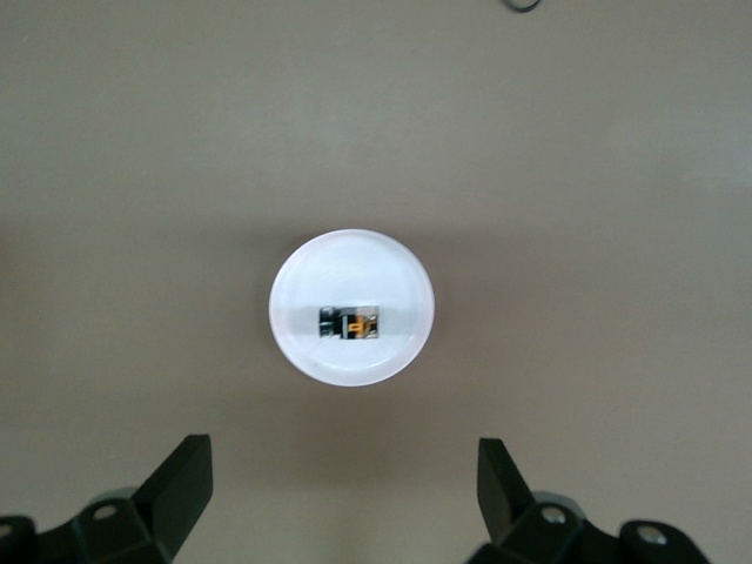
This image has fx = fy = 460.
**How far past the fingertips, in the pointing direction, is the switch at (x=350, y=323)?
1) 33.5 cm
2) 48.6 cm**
1

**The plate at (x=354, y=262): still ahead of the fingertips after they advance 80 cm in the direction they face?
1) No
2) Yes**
1

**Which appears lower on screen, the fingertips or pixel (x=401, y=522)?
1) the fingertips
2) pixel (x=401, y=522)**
2

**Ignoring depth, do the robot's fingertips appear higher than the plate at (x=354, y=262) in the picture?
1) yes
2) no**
2

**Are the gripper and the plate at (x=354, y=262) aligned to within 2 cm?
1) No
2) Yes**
1

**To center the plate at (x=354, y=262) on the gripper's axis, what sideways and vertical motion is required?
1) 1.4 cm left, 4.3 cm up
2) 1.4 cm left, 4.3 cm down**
1

